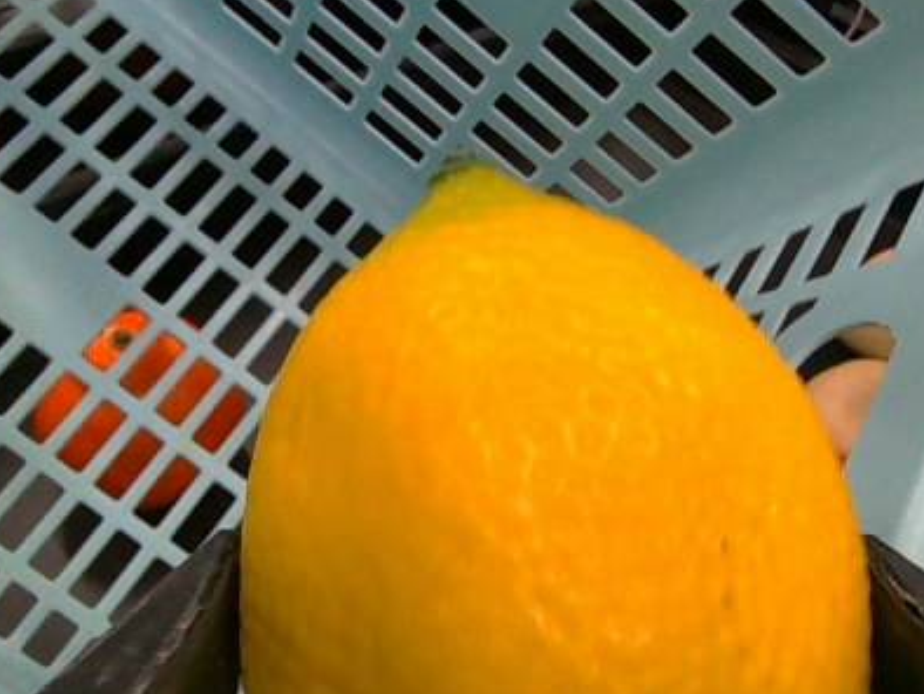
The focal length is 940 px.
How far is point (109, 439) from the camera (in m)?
0.293
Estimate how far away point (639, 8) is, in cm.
23.5
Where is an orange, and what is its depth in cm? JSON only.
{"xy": [132, 322], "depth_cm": 30.4}
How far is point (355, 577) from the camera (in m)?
0.076
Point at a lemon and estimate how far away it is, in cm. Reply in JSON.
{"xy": [559, 587], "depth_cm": 7.2}
